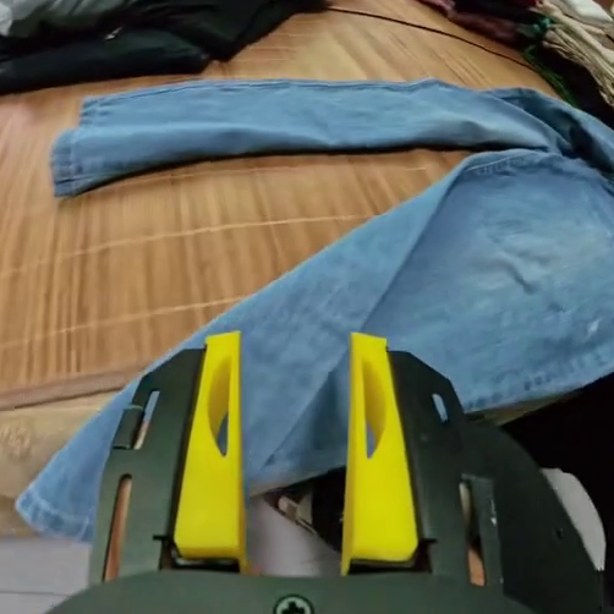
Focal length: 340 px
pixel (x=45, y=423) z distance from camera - 164 millimetres.
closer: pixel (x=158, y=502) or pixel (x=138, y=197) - Pixel (x=158, y=502).
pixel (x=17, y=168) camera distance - 252 millimetres.
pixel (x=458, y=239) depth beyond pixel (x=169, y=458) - 209 millimetres.
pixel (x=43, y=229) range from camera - 225 millimetres.
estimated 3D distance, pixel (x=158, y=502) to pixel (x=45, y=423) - 164 millimetres.
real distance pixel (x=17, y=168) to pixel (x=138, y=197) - 153 millimetres.
